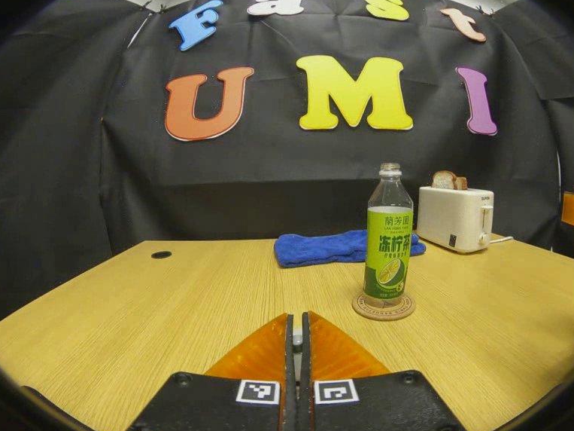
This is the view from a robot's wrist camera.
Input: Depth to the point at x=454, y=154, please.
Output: 57.7 centimetres
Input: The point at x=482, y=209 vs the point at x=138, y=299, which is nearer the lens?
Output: The point at x=138, y=299
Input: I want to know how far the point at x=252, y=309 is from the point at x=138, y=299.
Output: 18.3 centimetres
